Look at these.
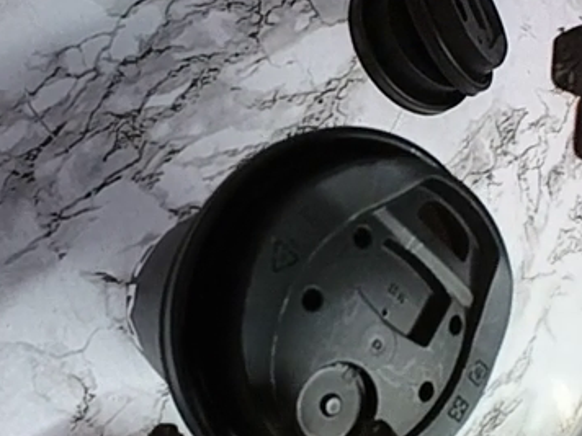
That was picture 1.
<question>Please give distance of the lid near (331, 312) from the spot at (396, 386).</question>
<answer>2.4 centimetres</answer>
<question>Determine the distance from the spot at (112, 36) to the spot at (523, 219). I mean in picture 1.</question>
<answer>26.1 centimetres</answer>
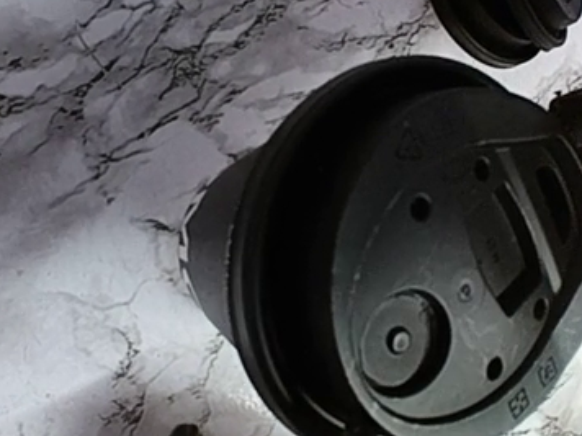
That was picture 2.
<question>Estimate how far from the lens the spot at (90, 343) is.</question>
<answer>18.5 centimetres</answer>
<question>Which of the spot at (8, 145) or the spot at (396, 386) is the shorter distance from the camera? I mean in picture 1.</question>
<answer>the spot at (396, 386)</answer>
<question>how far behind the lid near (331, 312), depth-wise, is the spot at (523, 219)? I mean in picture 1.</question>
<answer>22.0 centimetres</answer>
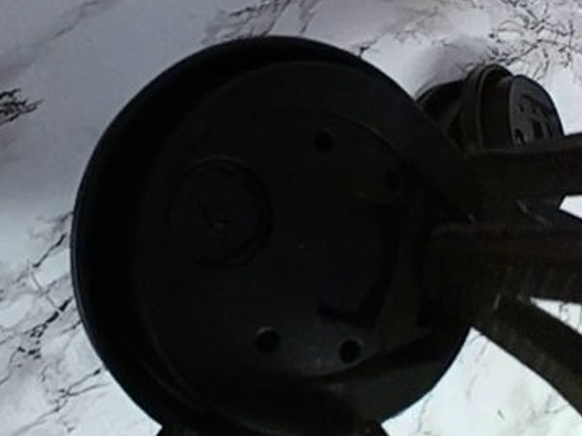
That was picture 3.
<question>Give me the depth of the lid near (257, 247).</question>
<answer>9.9 centimetres</answer>
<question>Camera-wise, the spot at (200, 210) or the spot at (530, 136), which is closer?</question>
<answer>the spot at (200, 210)</answer>
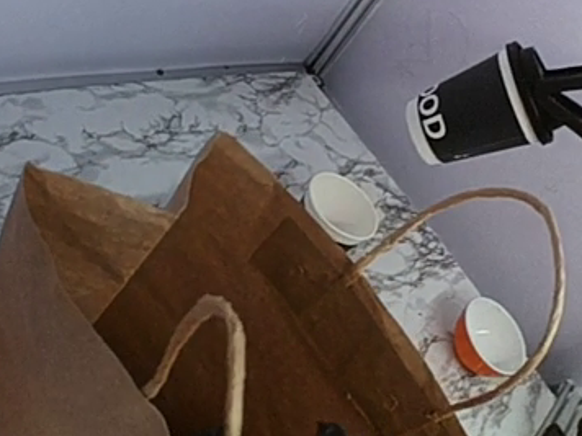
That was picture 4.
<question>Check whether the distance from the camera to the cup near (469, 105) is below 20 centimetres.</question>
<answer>no</answer>
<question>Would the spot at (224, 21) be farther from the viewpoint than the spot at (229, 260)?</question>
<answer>yes</answer>
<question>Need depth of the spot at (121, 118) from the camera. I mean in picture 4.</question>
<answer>65.3 centimetres</answer>
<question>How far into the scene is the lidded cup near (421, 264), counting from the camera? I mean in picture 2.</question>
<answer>9.5 centimetres</answer>
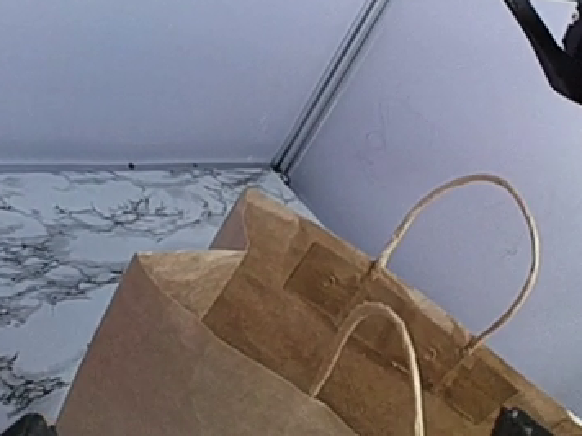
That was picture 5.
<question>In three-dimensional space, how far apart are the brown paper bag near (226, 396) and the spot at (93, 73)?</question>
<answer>59.6 centimetres</answer>
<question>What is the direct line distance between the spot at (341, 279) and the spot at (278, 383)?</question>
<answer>12.8 centimetres</answer>
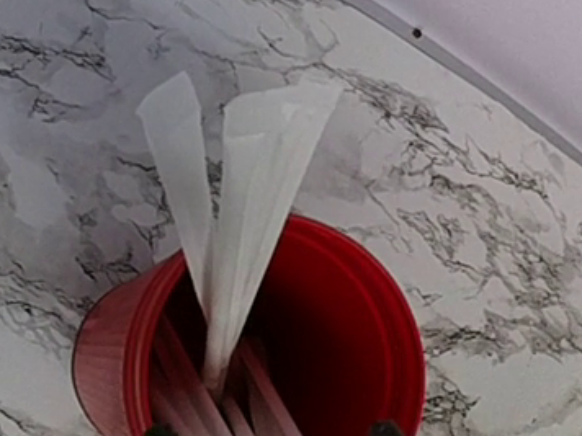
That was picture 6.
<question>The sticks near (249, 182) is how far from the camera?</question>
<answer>12.7 centimetres</answer>
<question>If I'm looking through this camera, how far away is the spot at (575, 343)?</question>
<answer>48.4 centimetres</answer>
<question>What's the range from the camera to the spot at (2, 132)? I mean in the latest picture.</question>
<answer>28.2 centimetres</answer>
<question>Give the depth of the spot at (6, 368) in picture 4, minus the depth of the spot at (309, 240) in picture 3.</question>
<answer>12.7 centimetres</answer>
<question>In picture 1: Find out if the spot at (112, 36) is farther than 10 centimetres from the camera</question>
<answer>yes</answer>
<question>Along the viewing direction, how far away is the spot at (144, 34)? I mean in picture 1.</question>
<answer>22.1 centimetres</answer>
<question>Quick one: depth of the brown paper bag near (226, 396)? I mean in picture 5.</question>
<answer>21.4 centimetres</answer>
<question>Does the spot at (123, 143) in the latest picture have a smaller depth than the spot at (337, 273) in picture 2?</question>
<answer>no</answer>
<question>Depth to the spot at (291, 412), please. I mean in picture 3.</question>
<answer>10.1 centimetres</answer>
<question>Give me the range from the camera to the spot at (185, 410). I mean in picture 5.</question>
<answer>22.7 centimetres</answer>
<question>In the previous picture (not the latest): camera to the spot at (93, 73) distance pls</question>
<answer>69.1 centimetres</answer>
